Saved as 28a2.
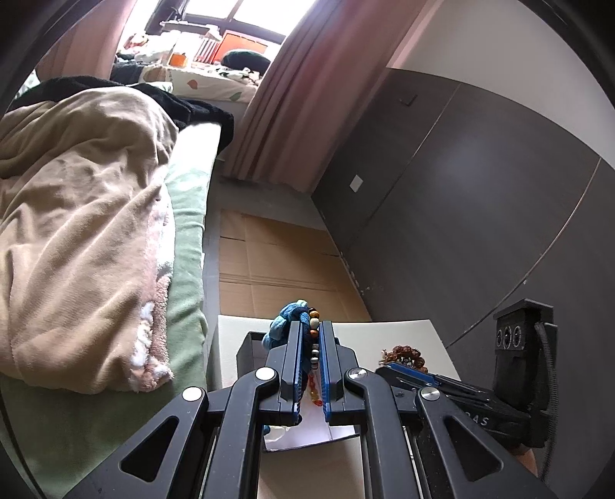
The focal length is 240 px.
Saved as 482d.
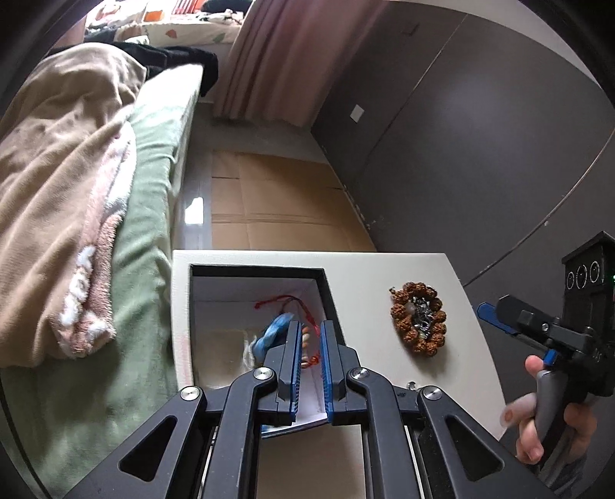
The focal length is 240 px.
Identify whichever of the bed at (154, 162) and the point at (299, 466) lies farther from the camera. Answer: bed at (154, 162)
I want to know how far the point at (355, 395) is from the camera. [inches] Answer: 2.9
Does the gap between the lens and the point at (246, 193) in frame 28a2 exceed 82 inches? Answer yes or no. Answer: no
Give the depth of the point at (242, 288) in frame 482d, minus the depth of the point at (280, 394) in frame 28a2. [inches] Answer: 4.2
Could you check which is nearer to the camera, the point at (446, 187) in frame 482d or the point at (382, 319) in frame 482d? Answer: point at (382, 319) in frame 482d
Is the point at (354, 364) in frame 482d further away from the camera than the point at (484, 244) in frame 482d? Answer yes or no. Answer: no
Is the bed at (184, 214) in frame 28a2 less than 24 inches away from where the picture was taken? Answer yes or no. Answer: yes
